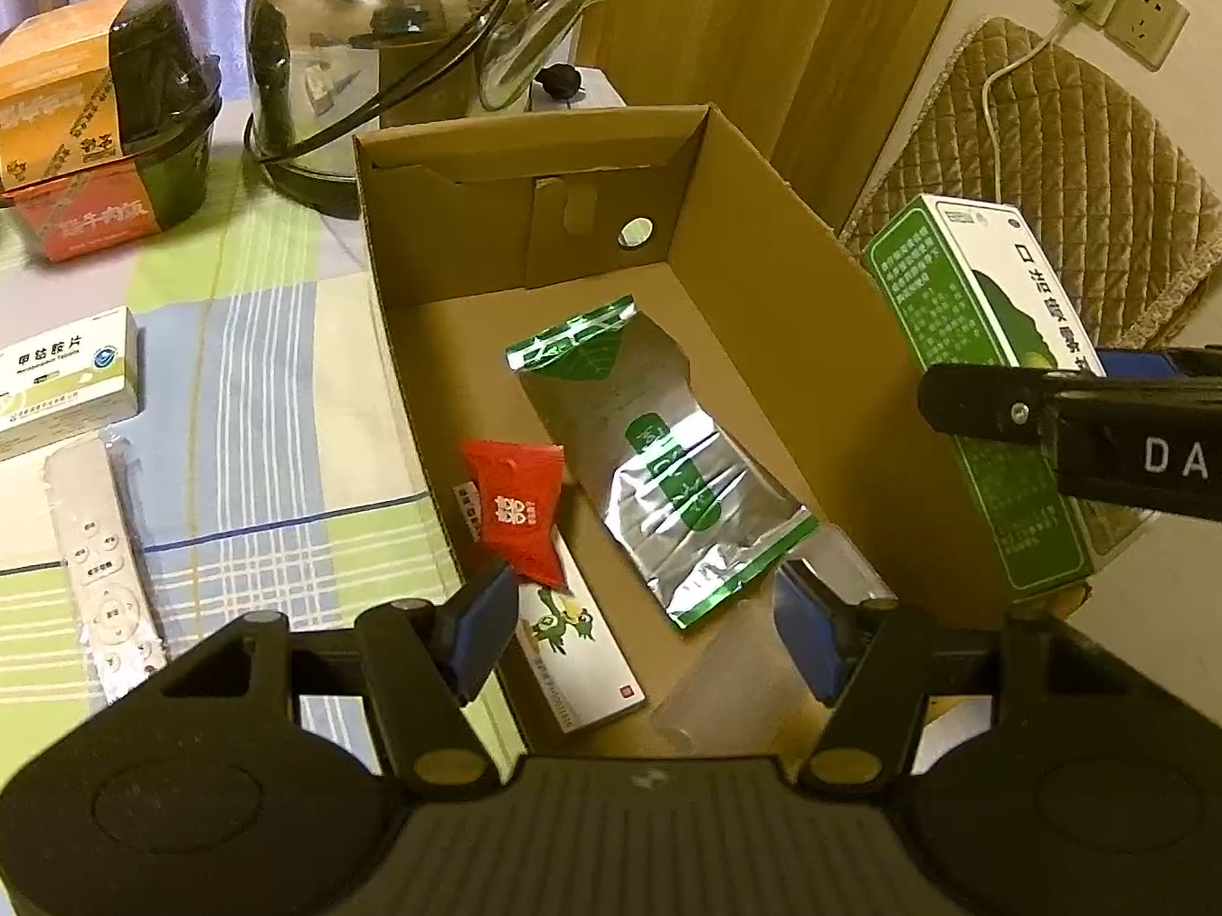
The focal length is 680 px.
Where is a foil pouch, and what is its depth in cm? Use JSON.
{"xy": [699, 516], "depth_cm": 30.2}
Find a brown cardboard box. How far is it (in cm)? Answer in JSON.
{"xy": [493, 222], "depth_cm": 37.6}
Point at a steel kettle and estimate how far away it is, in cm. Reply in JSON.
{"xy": [408, 10], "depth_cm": 35.0}
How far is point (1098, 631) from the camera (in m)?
0.72
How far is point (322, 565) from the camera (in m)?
0.30
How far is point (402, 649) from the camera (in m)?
0.08
